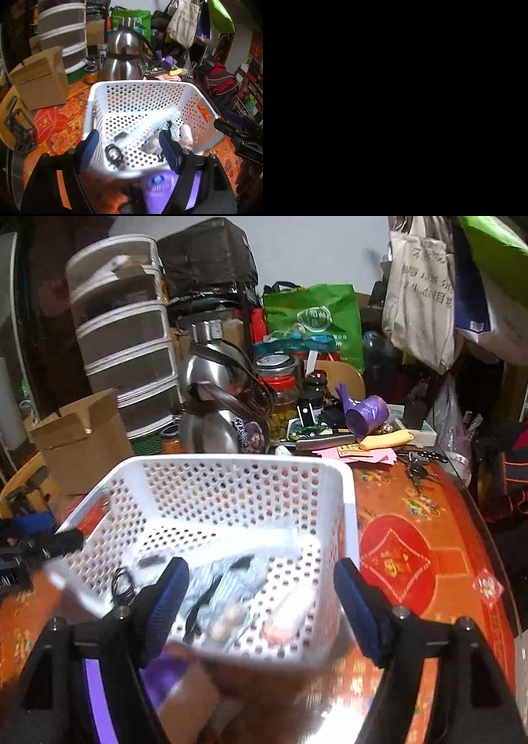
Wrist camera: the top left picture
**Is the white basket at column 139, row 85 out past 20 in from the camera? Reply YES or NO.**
NO.

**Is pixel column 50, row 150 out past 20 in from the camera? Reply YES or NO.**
NO.

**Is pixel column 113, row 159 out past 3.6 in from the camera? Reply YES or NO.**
YES.

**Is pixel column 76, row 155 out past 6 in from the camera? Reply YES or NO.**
NO.

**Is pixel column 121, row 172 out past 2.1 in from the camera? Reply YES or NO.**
YES.

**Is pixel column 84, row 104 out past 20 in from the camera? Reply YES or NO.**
NO.

